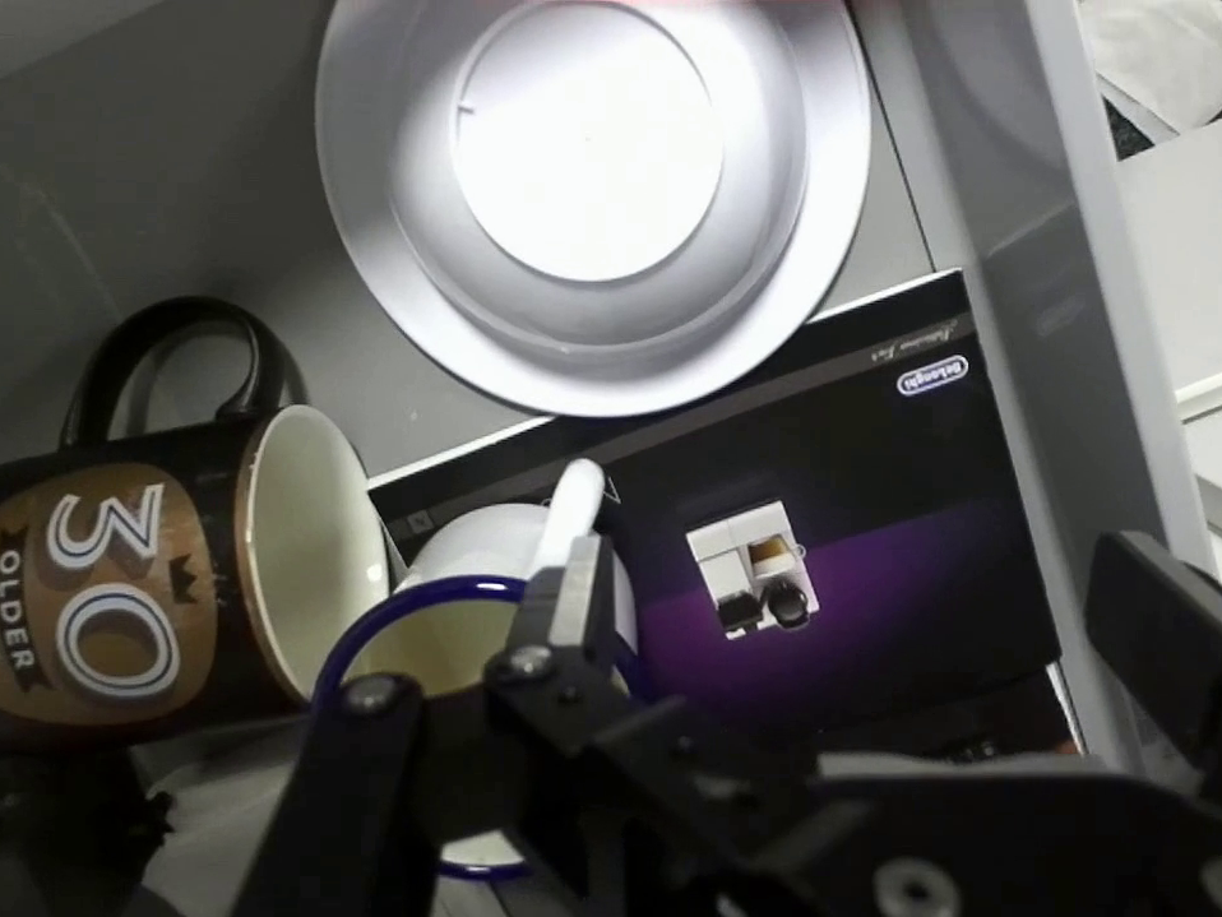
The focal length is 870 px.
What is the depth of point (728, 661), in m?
0.320
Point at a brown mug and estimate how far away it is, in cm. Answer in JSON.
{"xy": [146, 574], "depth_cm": 21.4}
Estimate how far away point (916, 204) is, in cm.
27.8
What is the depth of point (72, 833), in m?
0.282
